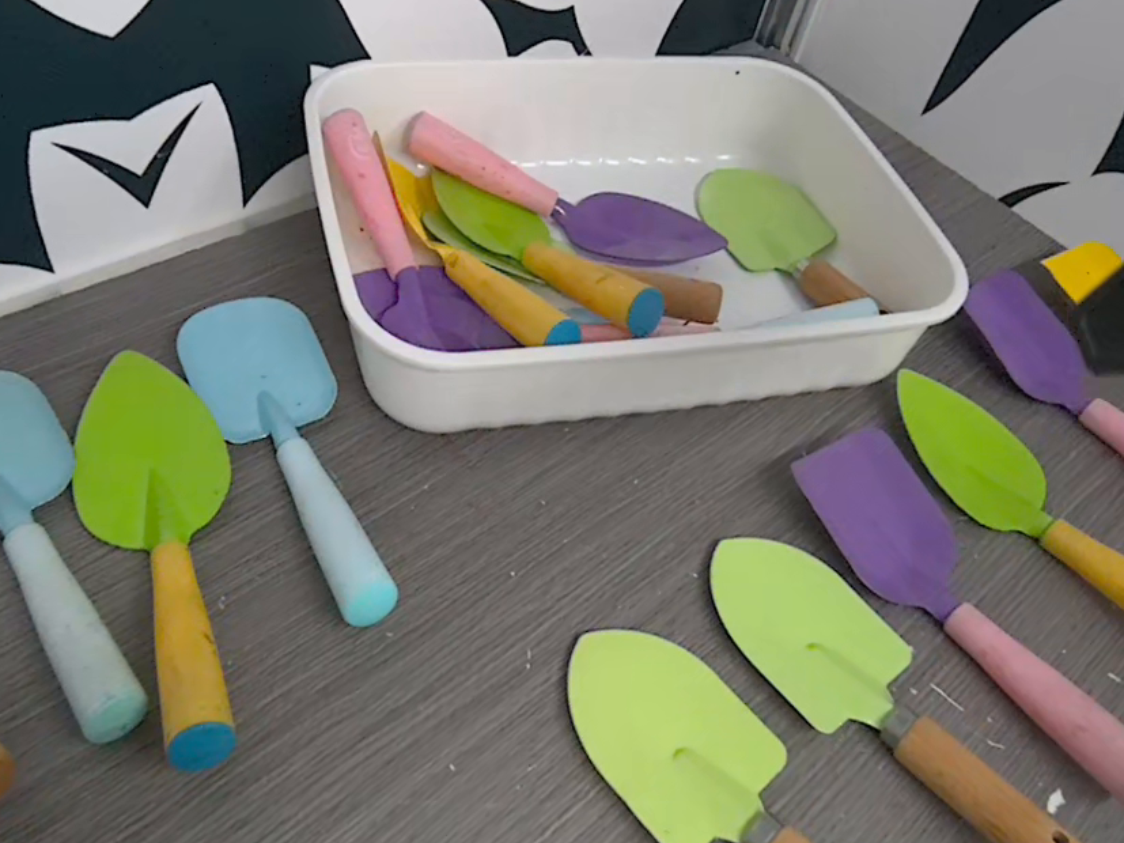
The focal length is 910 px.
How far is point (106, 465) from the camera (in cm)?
42.7
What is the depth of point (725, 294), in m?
0.578
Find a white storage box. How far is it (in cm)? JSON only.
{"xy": [608, 125], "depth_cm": 62.3}
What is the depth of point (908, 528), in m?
0.472
